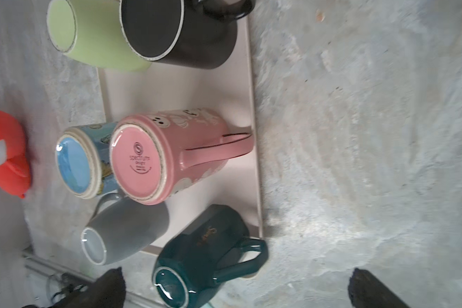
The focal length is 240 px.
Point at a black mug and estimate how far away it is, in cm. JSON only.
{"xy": [178, 22], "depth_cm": 21.3}
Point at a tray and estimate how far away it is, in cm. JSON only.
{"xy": [167, 87], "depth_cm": 35.2}
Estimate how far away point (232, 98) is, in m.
0.306
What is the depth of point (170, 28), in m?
0.218
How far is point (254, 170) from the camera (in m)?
0.307
